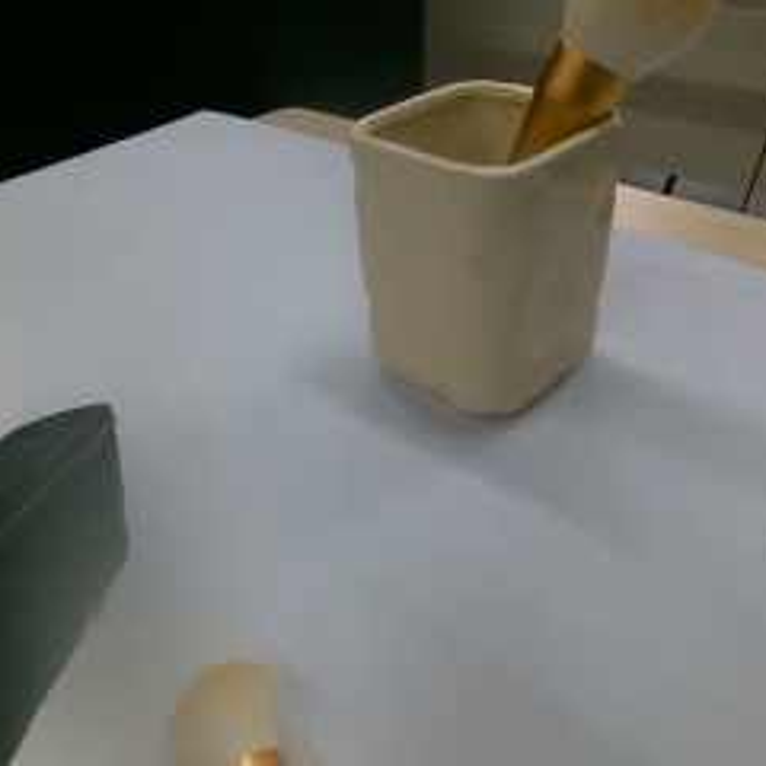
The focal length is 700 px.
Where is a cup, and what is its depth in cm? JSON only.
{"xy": [486, 253], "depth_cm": 23.1}
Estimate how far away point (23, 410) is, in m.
0.315
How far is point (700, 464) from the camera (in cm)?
25.7
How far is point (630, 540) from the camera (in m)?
0.232
